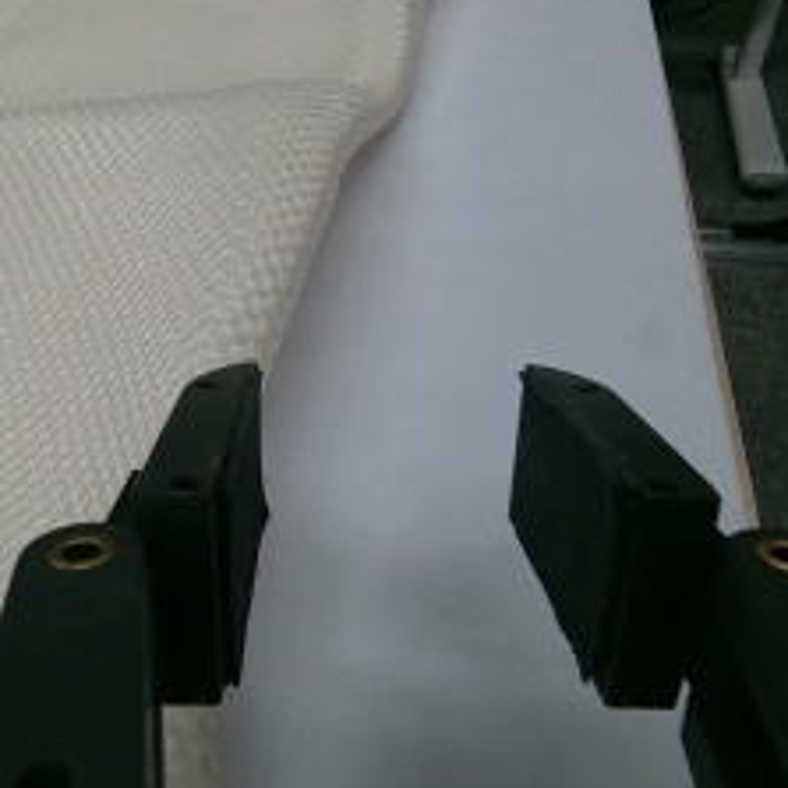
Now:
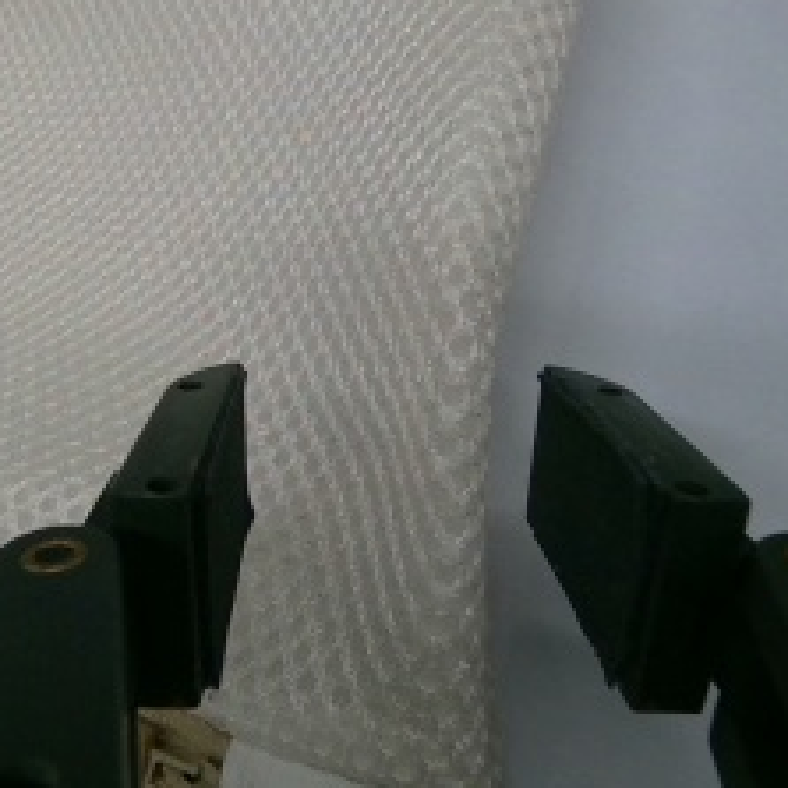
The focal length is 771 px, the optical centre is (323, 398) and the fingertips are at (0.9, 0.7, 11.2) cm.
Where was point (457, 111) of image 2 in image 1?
[202, 302]
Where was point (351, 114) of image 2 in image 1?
[132, 311]
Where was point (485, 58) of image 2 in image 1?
[224, 266]
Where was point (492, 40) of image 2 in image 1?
[230, 254]
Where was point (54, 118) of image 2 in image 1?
out of view
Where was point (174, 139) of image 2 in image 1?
out of view
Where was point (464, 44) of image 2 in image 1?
[212, 256]
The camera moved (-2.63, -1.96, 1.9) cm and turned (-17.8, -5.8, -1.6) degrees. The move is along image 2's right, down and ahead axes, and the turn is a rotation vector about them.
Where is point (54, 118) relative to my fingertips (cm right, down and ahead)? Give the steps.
Same point in image 1: out of view, so can't triangulate
Depth ≈ 18.0 cm
Right of the camera = (x - centre x) · depth / focal length = (54 - 323) · 18.0 / 771 = -6.3 cm
Down from the camera = (y - centre y) · depth / focal length = (118 - 398) · 18.0 / 771 = -6.5 cm
From the fingertips = (right, down, depth) - fingertips = (-6.3, -6.5, 18.0) - (0.9, 0.7, 11.2) = (-7.2, -7.2, 6.8) cm
Between the fingers? no
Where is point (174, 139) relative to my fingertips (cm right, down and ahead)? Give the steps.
Same point in image 1: out of view, so can't triangulate
Depth ≈ 17.0 cm
Right of the camera = (x - centre x) · depth / focal length = (174 - 323) · 17.0 / 771 = -3.3 cm
Down from the camera = (y - centre y) · depth / focal length = (139 - 398) · 17.0 / 771 = -5.7 cm
From the fingertips = (right, down, depth) - fingertips = (-3.3, -5.7, 17.0) - (0.9, 0.7, 11.2) = (-4.2, -6.4, 5.8) cm
Between the fingers? no
